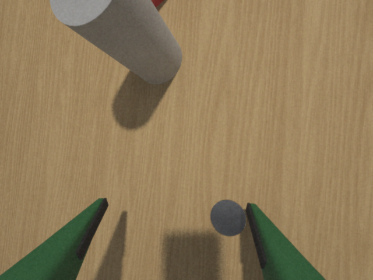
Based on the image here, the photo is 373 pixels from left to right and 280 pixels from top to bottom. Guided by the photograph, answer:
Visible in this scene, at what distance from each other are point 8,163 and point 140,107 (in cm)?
17.1

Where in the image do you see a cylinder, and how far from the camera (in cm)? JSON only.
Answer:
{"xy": [125, 34], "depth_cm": 9.4}

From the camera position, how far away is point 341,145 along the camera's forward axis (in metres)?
0.115

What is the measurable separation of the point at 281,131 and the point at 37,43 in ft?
0.843

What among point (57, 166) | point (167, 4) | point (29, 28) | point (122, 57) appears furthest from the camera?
point (29, 28)

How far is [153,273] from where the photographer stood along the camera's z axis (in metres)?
0.148

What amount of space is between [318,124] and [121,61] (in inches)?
5.16

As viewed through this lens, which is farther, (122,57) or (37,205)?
(37,205)

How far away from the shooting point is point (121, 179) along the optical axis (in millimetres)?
161

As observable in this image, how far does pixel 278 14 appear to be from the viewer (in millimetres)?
130

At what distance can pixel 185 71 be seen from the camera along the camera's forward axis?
14.9 cm

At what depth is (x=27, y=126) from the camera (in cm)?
20.0

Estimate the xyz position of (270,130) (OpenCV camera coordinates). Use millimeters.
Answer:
(57, -7, 128)

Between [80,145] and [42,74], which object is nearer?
[80,145]

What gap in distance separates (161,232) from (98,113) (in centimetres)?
11.7

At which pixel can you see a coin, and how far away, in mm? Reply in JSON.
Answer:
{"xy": [228, 218], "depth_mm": 131}

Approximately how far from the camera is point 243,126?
0.133 m

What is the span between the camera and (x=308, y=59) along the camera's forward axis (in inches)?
4.84

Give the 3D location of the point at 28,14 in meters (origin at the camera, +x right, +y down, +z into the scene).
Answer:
(-0.175, -0.140, 0.209)
